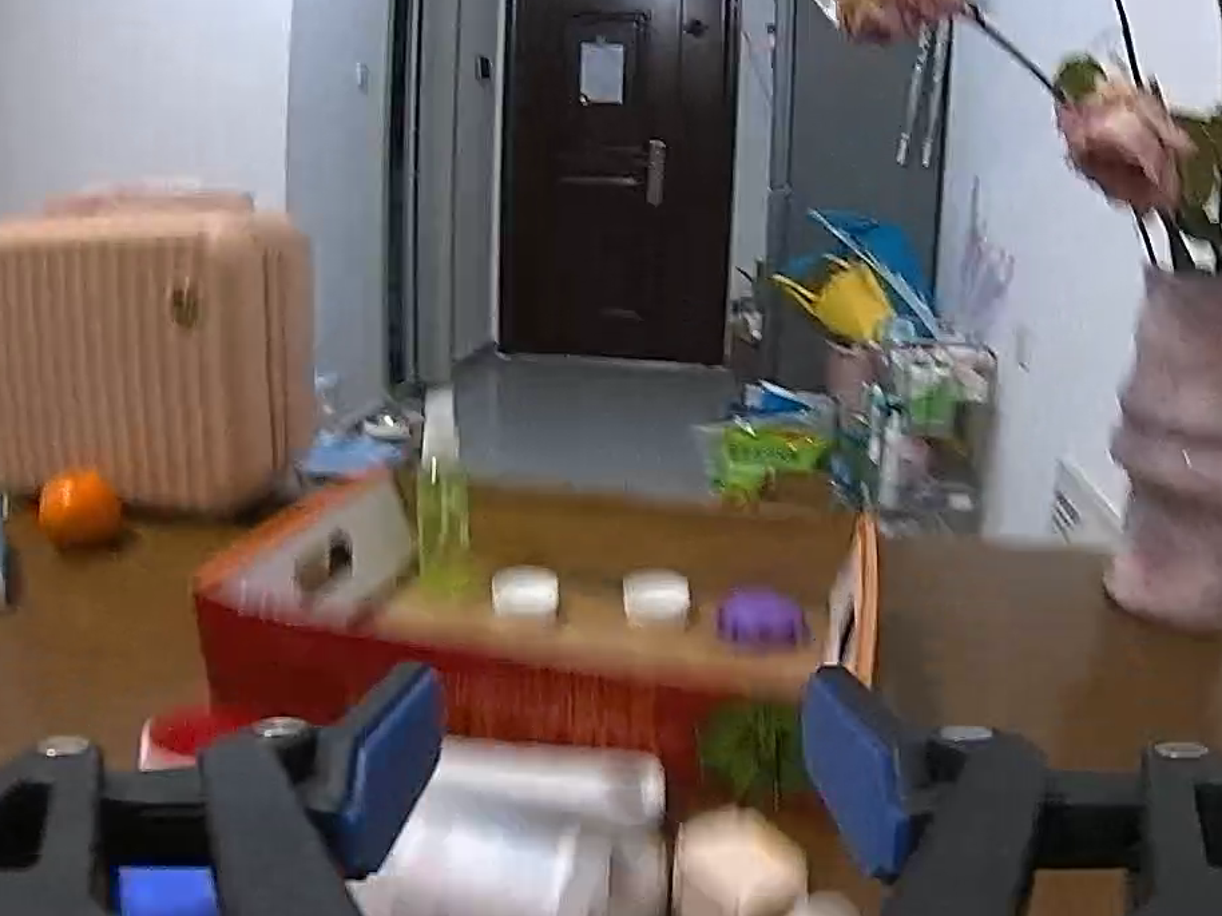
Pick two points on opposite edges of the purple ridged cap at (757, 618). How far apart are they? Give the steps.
Physical size ≈ 5.4 cm
Endpoints: (715, 618), (805, 618)
Apparent size = 805 - 715 = 90 px
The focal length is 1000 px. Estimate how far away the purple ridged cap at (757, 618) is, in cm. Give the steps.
Depth = focal length × physical size / apparent size = 1000 × 5.4 / 90 = 60.0 cm
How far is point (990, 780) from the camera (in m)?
0.090
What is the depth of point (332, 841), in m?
0.093
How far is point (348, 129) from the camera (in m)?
3.269
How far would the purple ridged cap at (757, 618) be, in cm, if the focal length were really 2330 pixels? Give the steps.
Depth = focal length × physical size / apparent size = 2330 × 5.4 / 90 = 139.8 cm
